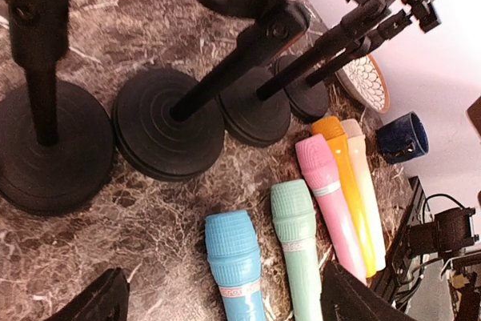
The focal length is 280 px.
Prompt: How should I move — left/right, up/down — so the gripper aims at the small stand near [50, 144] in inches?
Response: 4.9 in left / 0.5 in up.

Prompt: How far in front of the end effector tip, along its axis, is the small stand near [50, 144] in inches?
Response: Roughly 3.7 in.

